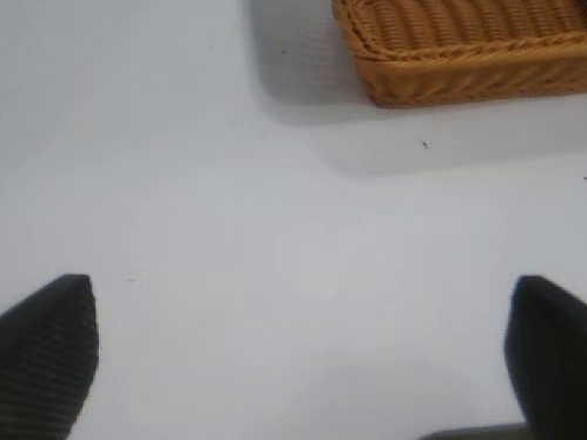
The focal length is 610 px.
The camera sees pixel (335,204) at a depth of 391 mm.
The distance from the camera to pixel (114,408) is 325 mm.
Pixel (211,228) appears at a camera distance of 381 mm.
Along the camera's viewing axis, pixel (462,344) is 342 mm out.
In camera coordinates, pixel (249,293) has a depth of 358 mm.
